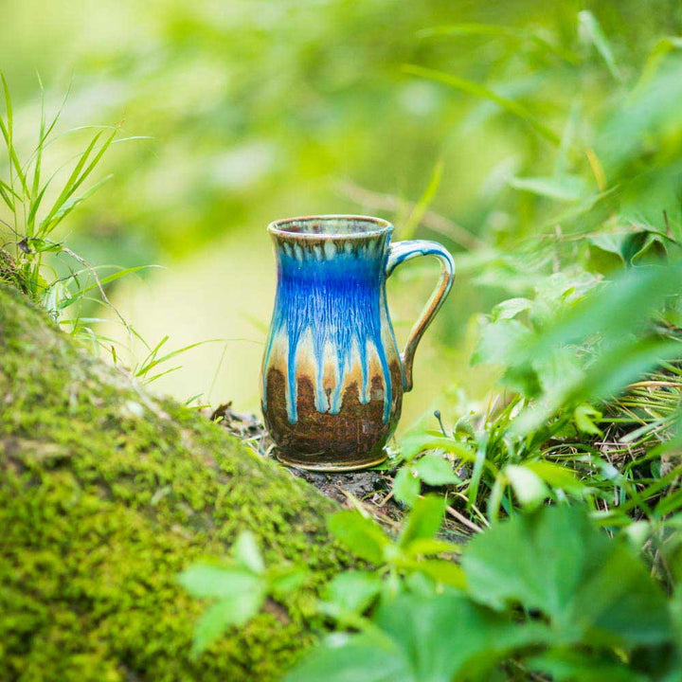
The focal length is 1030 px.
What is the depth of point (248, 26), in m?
0.806
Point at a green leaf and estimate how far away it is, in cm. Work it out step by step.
Pixel: (568, 578)
Edge pixels: (472, 540), (669, 619)
Size in the image = √((669 − 472)² + (619 − 540)²) = 212 px
Physical size ≈ 8.0 cm
Depth = focal length × physical size ÷ size in the image = 1030 × 8.0 ÷ 212 = 38.9 cm
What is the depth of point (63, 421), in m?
0.422
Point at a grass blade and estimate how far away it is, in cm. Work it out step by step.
Pixel: (484, 95)
Edge pixels: (404, 64), (560, 138)
Size in the image = √((560 − 404)² + (138 − 64)²) = 173 px
Physical size ≈ 10.9 cm
Depth = focal length × physical size ÷ size in the image = 1030 × 10.9 ÷ 173 = 64.9 cm
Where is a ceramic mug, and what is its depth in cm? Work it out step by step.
Pixel: (338, 340)
Edge pixels: (323, 469), (353, 215)
Size in the image = √((353 − 323)² + (469 − 215)²) = 256 px
Physical size ≈ 13.9 cm
Depth = focal length × physical size ÷ size in the image = 1030 × 13.9 ÷ 256 = 55.9 cm
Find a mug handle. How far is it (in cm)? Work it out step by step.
Pixel: (435, 298)
Edge pixels: (410, 389), (425, 240)
Size in the image = √((425 − 410)² + (389 − 240)²) = 150 px
Physical size ≈ 8.6 cm
Depth = focal length × physical size ÷ size in the image = 1030 × 8.6 ÷ 150 = 59.1 cm
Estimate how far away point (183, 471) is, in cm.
43.2
